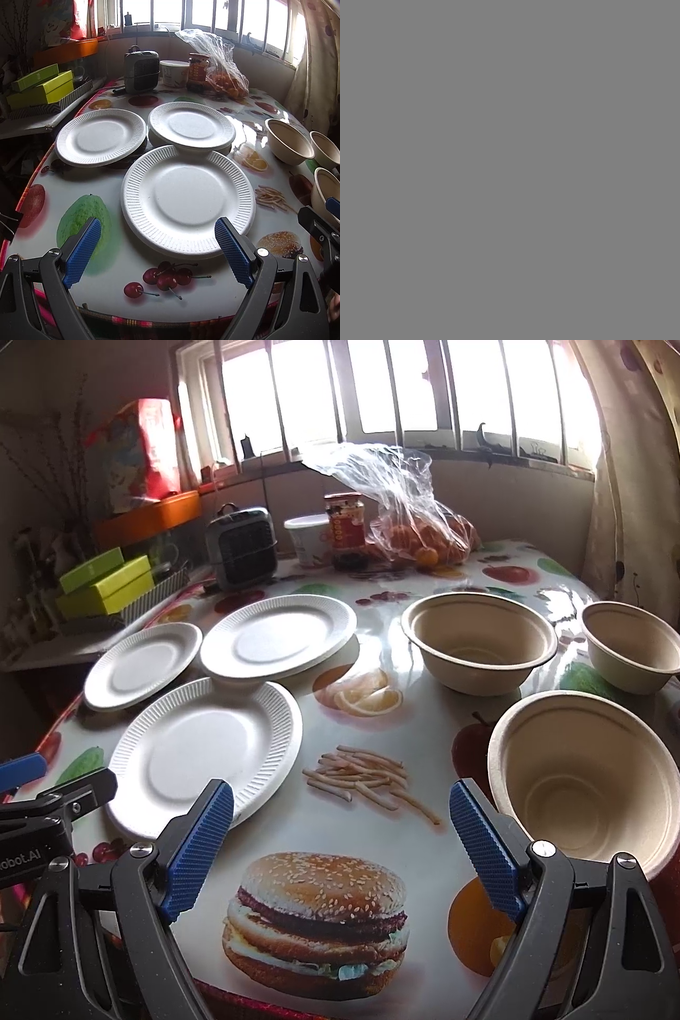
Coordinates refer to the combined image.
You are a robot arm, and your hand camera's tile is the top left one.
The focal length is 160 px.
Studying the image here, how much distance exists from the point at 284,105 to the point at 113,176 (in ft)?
3.217

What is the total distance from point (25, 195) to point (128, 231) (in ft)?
0.623

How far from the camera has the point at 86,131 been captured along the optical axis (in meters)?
0.282

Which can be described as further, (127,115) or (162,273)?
(127,115)

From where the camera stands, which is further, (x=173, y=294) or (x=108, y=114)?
(x=108, y=114)

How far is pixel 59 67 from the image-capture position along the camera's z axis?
446mm

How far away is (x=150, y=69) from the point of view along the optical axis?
403 millimetres

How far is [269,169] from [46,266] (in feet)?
1.055

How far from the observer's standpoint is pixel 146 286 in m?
0.127

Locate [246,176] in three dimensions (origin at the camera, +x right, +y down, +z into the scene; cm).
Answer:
(12.4, 0.9, 23.9)

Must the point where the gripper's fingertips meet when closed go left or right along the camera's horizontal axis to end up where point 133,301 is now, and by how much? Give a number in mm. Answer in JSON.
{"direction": "left", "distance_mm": 21}

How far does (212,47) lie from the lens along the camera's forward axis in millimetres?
455

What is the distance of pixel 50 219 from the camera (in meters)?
0.164

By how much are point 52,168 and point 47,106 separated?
0.296 m

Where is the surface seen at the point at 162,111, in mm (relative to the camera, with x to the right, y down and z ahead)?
(-15, -126, 331)

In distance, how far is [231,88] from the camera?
0.479 m

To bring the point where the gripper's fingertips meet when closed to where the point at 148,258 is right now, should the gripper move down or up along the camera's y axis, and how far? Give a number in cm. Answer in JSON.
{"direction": "down", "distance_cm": 5.2}

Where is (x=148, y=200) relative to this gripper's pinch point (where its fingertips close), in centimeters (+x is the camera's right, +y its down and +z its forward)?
(-1.5, -0.1, 6.7)

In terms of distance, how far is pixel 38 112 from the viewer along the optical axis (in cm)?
37.6

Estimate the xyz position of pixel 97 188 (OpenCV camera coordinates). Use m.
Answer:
(-0.099, 0.025, 0.206)

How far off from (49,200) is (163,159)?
183 mm

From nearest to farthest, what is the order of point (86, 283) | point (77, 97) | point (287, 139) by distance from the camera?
1. point (86, 283)
2. point (287, 139)
3. point (77, 97)

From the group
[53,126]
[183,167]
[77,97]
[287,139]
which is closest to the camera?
[183,167]

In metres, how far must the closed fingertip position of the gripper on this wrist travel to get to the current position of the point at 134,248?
0.058

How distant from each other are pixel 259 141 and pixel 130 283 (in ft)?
1.152

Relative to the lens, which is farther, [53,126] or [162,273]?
[53,126]

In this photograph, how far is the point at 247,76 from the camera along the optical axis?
0.642m
